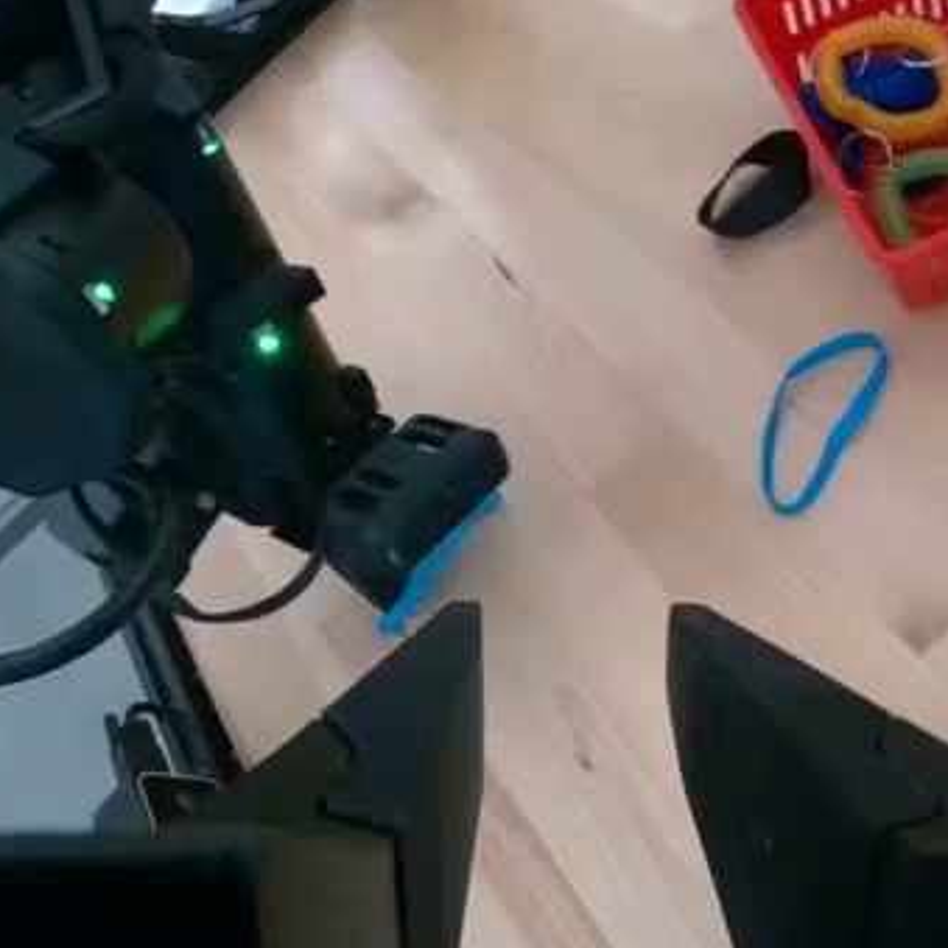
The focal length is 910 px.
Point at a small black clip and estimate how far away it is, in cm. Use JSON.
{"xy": [756, 183], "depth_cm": 37.5}
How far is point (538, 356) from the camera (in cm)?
41.0
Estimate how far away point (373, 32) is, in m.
0.564
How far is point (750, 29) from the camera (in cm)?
35.9
